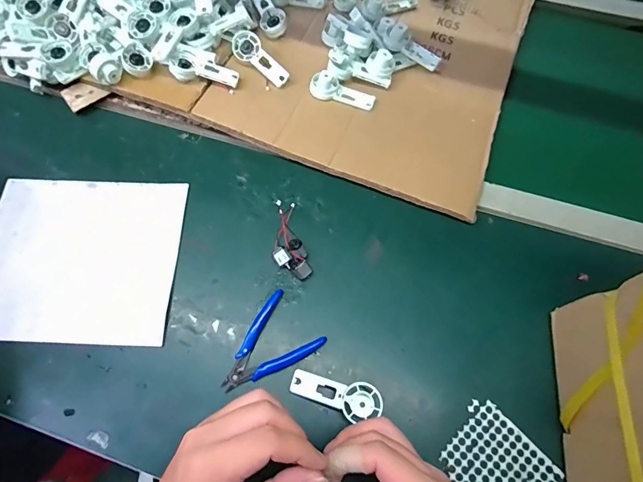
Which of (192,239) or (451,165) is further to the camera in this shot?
(451,165)

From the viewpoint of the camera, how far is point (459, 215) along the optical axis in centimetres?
48.9

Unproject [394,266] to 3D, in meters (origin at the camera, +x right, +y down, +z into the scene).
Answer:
(0.088, 0.031, 0.474)

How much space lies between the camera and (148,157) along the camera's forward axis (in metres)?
0.501

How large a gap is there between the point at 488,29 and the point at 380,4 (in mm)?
178

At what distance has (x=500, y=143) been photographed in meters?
0.557

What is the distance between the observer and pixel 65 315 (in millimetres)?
415

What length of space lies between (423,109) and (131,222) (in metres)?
0.427

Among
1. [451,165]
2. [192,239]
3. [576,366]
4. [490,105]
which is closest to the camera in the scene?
[576,366]

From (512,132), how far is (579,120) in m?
0.088

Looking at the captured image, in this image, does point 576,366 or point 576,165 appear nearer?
point 576,366

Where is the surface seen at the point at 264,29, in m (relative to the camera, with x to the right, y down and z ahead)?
(-0.087, -0.316, 0.562)

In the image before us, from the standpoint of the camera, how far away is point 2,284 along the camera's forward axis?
421 mm

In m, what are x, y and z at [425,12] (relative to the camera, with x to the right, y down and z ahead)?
(0.165, -0.370, 0.631)

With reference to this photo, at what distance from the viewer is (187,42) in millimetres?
518

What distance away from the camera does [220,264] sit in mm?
456

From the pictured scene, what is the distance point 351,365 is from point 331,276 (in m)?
0.104

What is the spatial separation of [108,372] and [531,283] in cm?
49.5

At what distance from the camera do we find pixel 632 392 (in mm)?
335

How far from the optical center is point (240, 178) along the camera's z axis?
49.8 cm

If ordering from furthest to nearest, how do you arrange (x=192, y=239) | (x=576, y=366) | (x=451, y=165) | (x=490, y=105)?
1. (x=490, y=105)
2. (x=451, y=165)
3. (x=192, y=239)
4. (x=576, y=366)

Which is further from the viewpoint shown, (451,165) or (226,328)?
(451,165)

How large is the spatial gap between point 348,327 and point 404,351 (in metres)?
0.067
